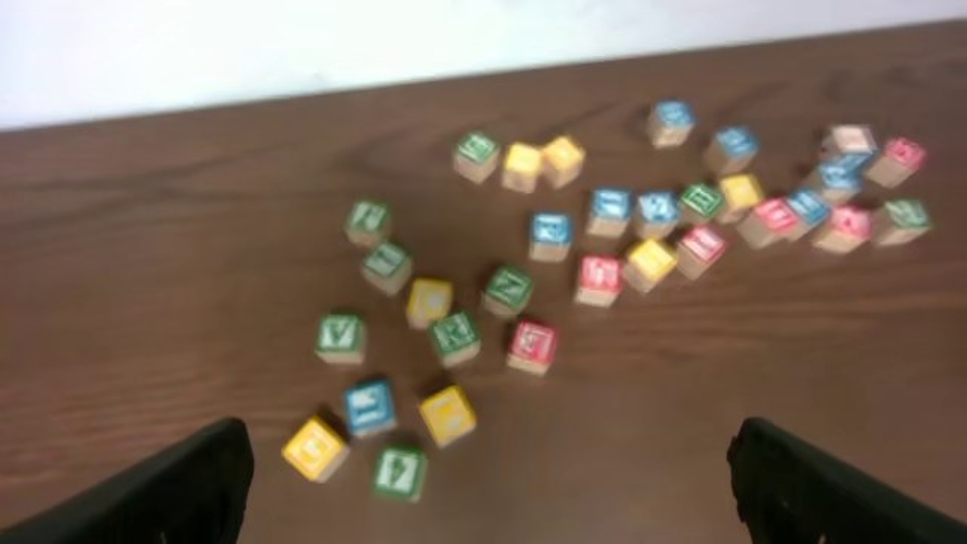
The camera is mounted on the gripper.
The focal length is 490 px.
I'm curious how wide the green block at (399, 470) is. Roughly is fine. 0.03 m
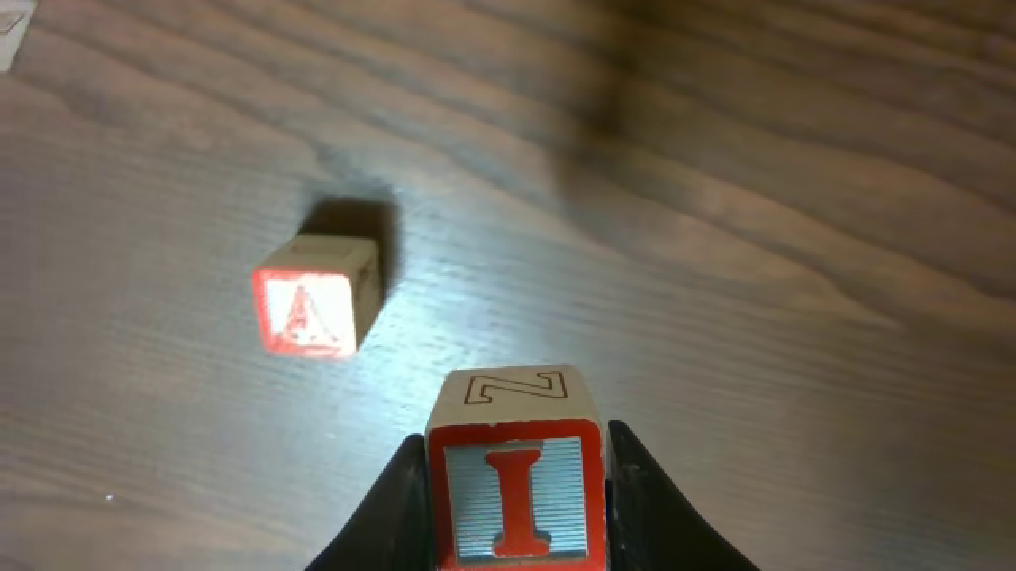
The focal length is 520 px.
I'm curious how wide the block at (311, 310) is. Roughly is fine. 0.04 m
